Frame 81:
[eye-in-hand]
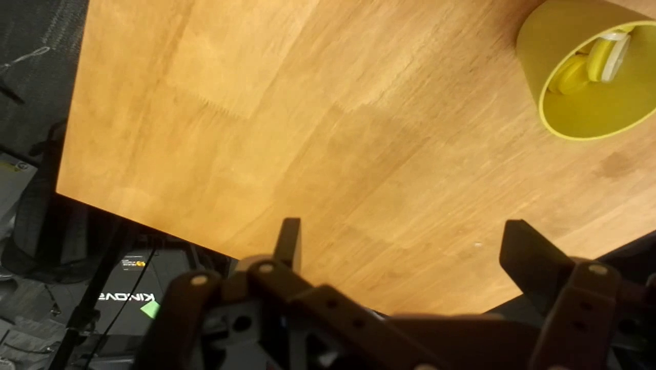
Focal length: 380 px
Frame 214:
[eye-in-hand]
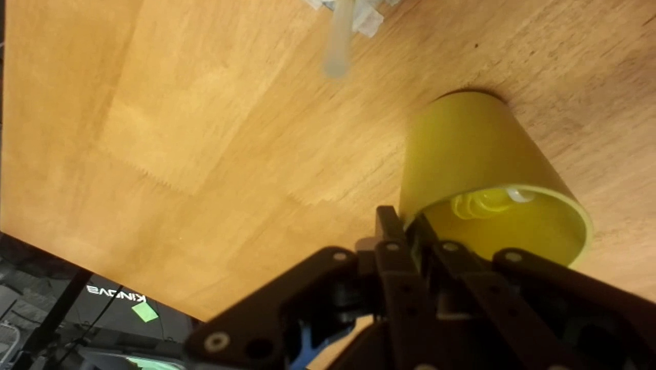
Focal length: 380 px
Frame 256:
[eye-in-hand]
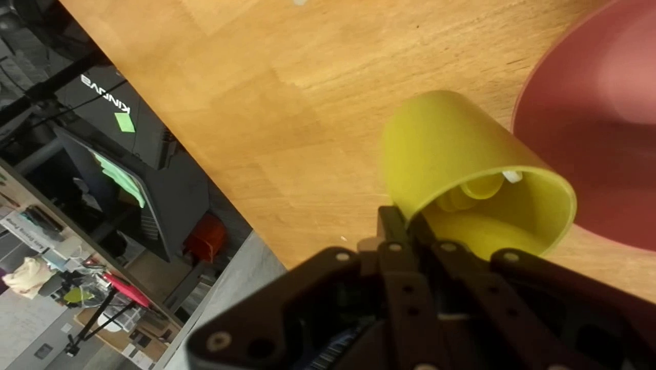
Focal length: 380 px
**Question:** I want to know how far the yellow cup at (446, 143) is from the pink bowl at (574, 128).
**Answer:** around 5.8 inches

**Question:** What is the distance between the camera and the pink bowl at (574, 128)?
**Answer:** around 9.9 inches

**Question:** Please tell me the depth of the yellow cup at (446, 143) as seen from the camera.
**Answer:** around 6.3 inches

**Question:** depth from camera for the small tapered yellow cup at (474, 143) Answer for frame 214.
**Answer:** around 6.1 inches

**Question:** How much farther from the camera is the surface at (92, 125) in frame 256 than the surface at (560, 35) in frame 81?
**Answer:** 55.9 inches

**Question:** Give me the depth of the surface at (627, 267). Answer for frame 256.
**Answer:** around 13.1 inches

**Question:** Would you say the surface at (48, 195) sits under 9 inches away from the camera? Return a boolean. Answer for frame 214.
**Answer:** false

